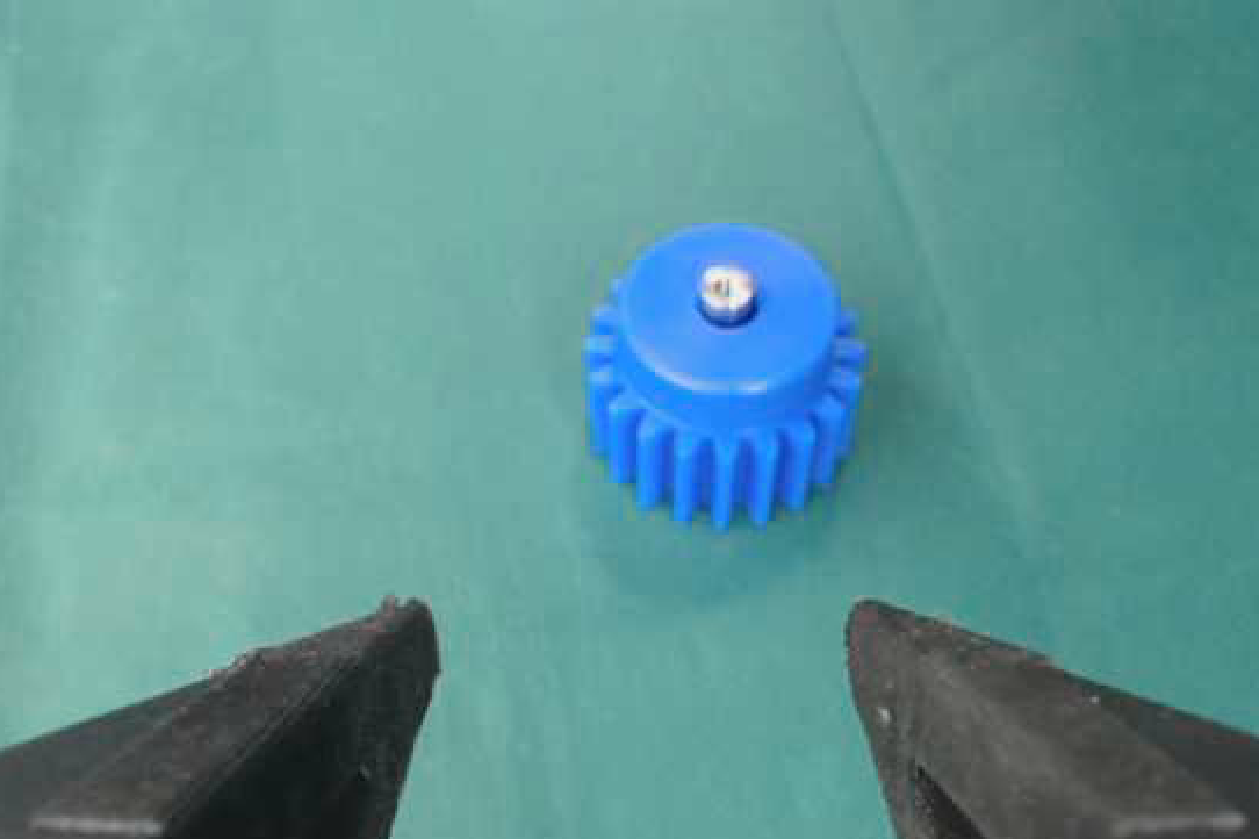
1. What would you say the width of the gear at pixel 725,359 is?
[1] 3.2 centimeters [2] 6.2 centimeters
2
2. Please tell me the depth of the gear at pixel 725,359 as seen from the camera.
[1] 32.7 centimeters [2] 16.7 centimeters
1
